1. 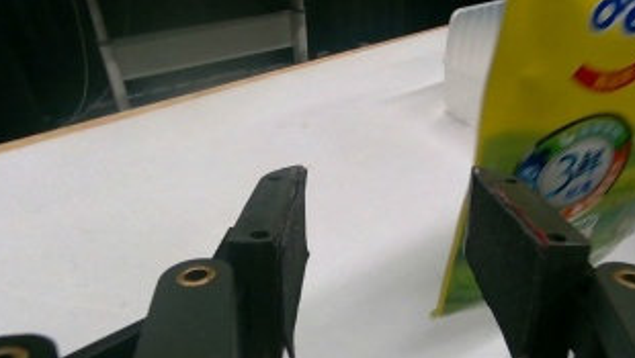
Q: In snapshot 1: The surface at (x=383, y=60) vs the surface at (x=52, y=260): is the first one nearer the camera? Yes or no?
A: no
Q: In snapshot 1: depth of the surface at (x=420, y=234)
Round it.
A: around 29 cm
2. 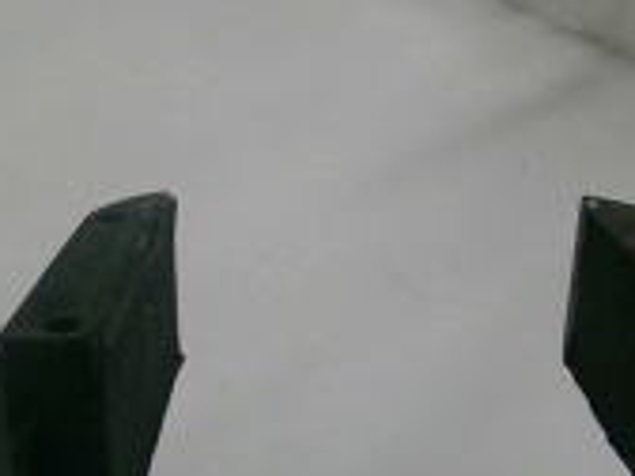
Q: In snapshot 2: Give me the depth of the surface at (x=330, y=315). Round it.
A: around 23 cm
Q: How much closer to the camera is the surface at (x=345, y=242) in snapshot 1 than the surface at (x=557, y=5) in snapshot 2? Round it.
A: 6 cm
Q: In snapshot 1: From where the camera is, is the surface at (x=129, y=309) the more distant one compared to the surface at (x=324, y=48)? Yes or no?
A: no
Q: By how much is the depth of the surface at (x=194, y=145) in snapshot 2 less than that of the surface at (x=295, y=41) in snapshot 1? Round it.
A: 149 cm
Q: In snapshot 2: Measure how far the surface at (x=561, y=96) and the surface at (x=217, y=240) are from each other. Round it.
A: around 15 cm
